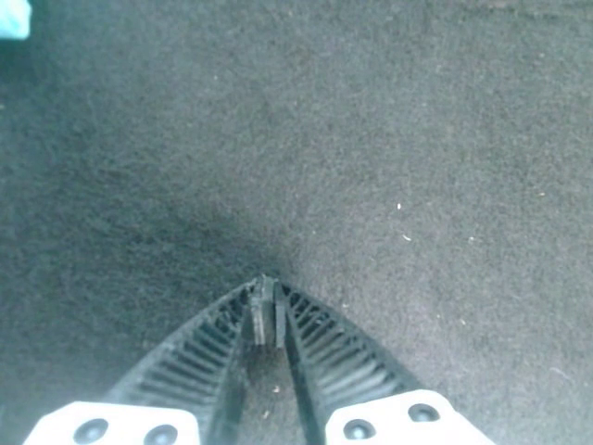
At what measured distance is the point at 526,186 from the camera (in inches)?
5.12

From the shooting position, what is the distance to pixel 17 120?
0.116 metres

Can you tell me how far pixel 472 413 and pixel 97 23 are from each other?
157mm

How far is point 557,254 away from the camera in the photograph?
133 millimetres

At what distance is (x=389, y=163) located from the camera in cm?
12.4

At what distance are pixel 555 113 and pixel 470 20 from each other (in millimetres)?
39

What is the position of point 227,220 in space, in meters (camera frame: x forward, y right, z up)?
(0.120, -0.023, 0.001)

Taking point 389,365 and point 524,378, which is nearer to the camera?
point 389,365

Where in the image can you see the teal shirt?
[10,16]

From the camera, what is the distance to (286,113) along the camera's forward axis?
119mm

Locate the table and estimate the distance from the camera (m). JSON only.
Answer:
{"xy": [390, 140], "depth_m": 0.123}

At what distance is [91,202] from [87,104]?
28 millimetres

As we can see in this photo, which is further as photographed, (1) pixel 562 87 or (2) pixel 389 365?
(1) pixel 562 87

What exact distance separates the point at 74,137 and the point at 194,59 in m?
0.040

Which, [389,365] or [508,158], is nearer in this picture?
[389,365]

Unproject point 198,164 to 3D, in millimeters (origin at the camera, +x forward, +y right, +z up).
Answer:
(119, -31, 17)

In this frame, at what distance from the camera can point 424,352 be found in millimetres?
128

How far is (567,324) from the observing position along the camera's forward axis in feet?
0.441

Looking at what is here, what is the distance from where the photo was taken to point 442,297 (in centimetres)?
12.8
